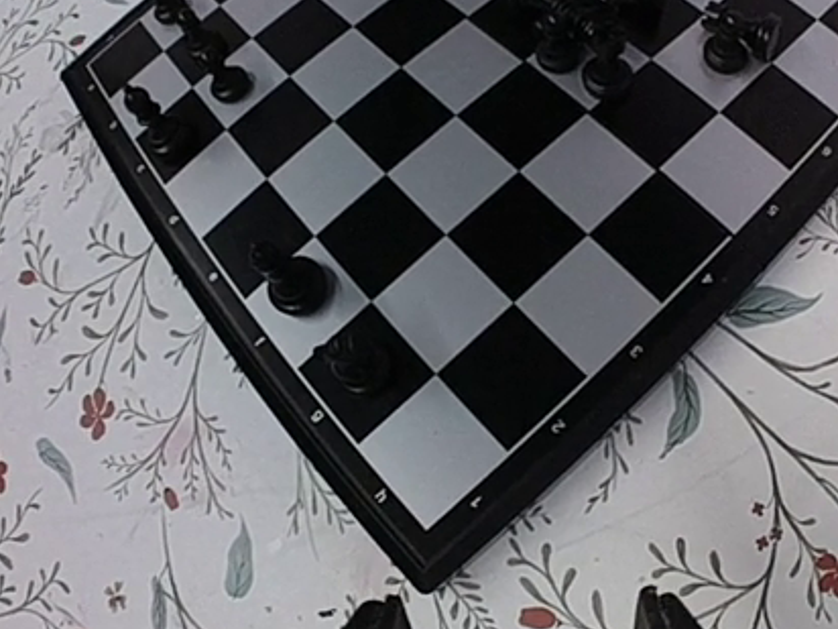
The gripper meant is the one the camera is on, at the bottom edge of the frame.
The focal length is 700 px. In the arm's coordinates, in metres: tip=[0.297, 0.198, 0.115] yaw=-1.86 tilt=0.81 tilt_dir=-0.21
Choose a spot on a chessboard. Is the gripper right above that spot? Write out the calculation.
Chessboard: pixel (497, 241)
Where the gripper would land: (549, 577)
Gap right in the picture ~ -0.012 m
Gap up in the picture ~ 0.103 m
Picture right, in the arm's axes = (cos(yaw), sin(yaw)) = (cos(-1.86), sin(-1.86)) = (-0.285, -0.958)
Picture up, in the arm's axes = (-sin(yaw), cos(yaw)) = (0.958, -0.285)
Move = gap right * picture right + gap up * picture up = -0.012 * (-0.285, -0.958) + 0.103 * (0.958, -0.285) = (0.102, -0.018) m
New position = tip + move = (0.297, 0.198) + (0.102, -0.018) = (0.399, 0.180) m
Length of the move = sqrt(0.102**2 + (-0.018)**2) = 0.104 m
Lined up (within 0.02 m)? 0.104 >= 0.02, so no
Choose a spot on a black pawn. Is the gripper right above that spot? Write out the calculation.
Black pawn: pixel (297, 281)
Where the gripper would land: (549, 577)
Gap right in the picture ~ -0.074 m
Gap up in the picture ~ 0.090 m
Picture right, in the arm's axes = (cos(yaw), sin(yaw)) = (cos(-1.86), sin(-1.86)) = (-0.285, -0.958)
Picture up, in the arm's axes = (-sin(yaw), cos(yaw)) = (0.958, -0.285)
Move = gap right * picture right + gap up * picture up = -0.074 * (-0.285, -0.958) + 0.090 * (0.958, -0.285) = (0.107, 0.045) m
New position = tip + move = (0.297, 0.198) + (0.107, 0.045) = (0.404, 0.243) m
Length of the move = sqrt(0.107**2 + 0.045**2) = 0.116 m
Lined up (within 0.02 m)? 0.116 >= 0.02, so no
